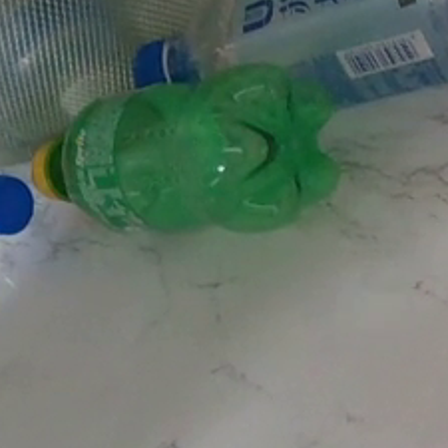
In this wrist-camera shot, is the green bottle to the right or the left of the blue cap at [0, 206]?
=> Right.
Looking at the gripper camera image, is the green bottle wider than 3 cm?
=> Yes.
